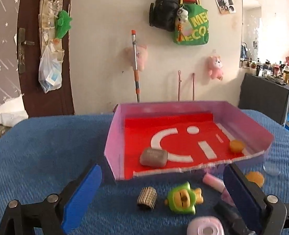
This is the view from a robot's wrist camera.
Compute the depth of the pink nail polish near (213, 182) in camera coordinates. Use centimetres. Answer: Around 22.7 centimetres.
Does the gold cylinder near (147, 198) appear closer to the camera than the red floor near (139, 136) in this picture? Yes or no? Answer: Yes.
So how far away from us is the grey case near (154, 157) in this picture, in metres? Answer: Around 0.285 metres.
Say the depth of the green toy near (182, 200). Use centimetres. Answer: Around 18.5 centimetres.
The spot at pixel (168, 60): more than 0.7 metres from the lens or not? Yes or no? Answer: Yes.
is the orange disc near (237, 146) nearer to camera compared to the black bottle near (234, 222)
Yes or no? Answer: No.
